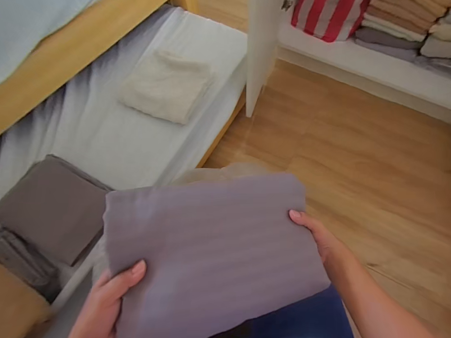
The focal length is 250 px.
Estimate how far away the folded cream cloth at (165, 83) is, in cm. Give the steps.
Edge pixels: (131, 72), (200, 98)
Real size ≈ 22.5 cm
Size in the image = √((200 − 131)² + (98 − 72)²) = 74 px
Depth = focal length × real size / size in the image = 250 × 22.5 / 74 = 76.0 cm
